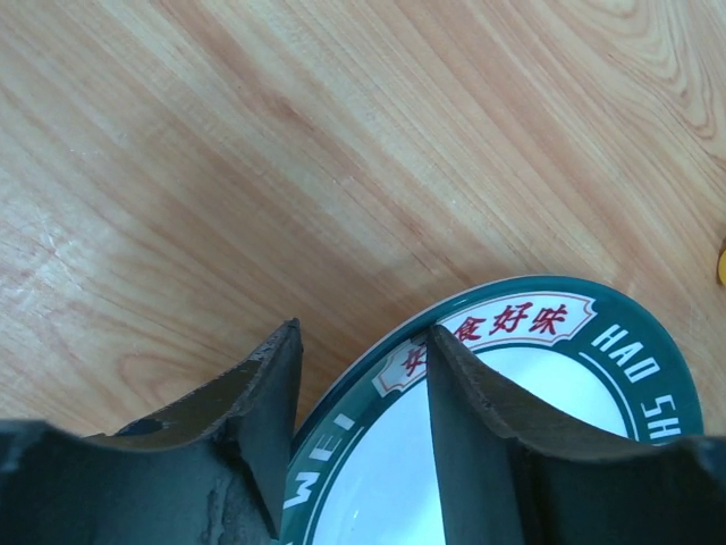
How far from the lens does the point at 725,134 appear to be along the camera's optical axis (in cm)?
22.0

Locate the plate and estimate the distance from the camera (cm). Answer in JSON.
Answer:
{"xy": [607, 352], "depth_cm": 18.5}

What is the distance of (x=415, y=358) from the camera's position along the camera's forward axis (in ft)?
0.51

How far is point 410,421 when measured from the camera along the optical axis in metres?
0.16

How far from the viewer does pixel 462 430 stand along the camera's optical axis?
0.292ft

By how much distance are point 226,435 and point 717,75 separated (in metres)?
0.25

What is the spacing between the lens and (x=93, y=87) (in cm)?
12.4

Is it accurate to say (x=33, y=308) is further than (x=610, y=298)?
No

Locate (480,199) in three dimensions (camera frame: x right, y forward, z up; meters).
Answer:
(0.041, 0.173, 0.026)

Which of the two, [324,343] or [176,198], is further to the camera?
[324,343]

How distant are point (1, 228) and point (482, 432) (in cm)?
12.2

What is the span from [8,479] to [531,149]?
0.589 feet

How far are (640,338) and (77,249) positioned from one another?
192mm

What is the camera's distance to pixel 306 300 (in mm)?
153

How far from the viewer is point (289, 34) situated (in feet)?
0.46

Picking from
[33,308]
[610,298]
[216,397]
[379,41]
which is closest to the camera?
[216,397]

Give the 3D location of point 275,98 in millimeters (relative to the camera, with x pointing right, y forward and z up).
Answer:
(-25, 142, 50)

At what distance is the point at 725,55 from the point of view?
21.3 cm
